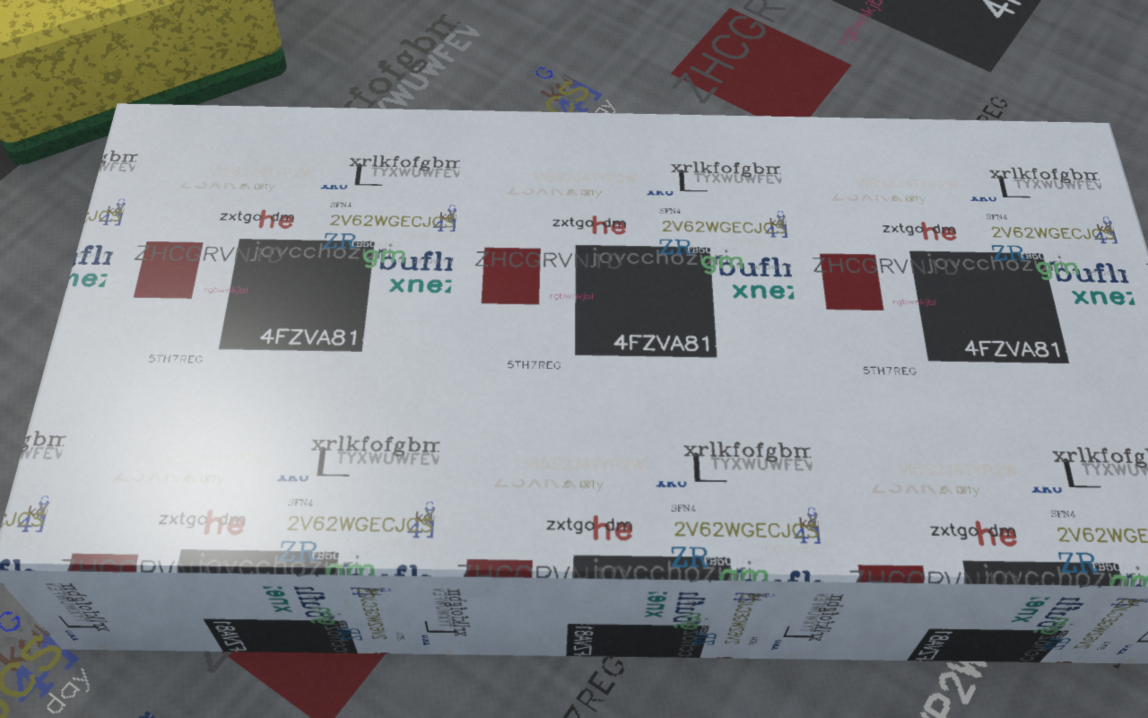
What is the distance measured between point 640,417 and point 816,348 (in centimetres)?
3.2

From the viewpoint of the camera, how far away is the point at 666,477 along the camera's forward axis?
19.6 cm

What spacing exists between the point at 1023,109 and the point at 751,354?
12.2 centimetres

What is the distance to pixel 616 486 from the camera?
0.195m

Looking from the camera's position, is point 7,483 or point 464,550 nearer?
point 464,550

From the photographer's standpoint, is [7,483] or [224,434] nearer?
[224,434]

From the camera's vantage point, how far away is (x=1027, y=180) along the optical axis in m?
0.230

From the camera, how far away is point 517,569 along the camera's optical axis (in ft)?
0.613

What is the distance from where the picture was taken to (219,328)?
0.209m

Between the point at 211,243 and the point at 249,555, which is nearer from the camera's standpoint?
the point at 249,555

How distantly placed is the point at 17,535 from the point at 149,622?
2.6cm

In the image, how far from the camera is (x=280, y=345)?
207 millimetres

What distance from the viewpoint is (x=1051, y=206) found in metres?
0.227

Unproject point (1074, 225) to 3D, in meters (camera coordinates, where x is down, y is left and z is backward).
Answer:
(-0.024, -0.089, -0.224)

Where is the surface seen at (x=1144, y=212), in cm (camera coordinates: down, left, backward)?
(-3.2, -12.3, -27.2)

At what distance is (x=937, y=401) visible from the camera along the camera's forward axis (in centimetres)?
20.4

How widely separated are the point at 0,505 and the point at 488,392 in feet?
0.315

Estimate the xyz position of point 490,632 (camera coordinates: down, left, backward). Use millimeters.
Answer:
(44, 14, -206)

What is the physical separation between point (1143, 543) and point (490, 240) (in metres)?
0.115

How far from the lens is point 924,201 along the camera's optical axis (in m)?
0.227

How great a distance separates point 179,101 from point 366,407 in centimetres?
11.4
